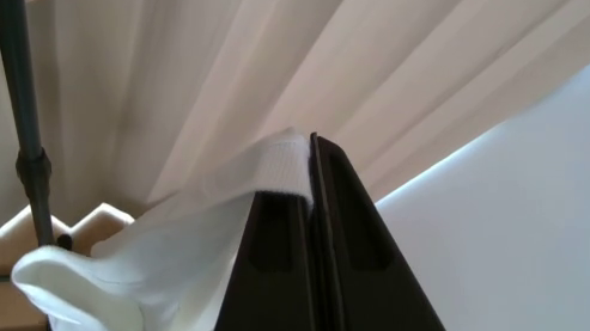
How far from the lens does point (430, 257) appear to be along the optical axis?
1.210m

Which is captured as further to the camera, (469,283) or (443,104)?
(469,283)

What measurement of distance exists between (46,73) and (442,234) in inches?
42.43

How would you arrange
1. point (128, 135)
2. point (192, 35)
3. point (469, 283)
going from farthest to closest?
point (469, 283) → point (128, 135) → point (192, 35)

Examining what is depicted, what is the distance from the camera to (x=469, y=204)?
3.624 feet

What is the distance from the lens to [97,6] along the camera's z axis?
543 mm

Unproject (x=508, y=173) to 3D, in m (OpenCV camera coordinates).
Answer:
(0.541, 0.021, 1.012)

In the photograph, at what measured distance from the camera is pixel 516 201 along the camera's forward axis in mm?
988

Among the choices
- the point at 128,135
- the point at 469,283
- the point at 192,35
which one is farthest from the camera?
the point at 469,283

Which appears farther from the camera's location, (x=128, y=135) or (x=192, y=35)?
(x=128, y=135)

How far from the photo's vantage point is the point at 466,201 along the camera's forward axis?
1113 millimetres

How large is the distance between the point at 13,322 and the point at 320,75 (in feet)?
3.330

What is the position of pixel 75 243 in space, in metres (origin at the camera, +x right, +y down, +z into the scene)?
(-0.665, 0.236, 1.148)

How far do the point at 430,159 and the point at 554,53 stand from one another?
1.431ft

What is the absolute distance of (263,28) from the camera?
63.4 cm

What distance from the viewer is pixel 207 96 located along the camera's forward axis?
0.756 meters

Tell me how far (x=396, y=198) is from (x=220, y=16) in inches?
37.47

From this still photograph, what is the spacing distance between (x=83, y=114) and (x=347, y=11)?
53.0 cm

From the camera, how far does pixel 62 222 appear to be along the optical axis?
3.702 feet

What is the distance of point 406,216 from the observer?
1.307 metres

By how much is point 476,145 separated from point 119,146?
0.944 meters

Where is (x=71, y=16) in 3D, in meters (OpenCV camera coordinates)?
(-0.316, -0.212, 0.533)
